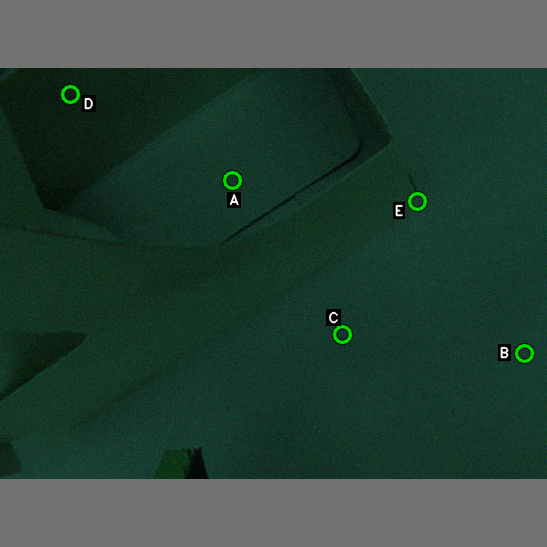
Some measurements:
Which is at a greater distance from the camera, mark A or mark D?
Mark A.
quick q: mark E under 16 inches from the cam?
Yes.
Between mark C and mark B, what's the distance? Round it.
3 inches.
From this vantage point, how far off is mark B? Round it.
9 inches.
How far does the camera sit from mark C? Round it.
10 inches.
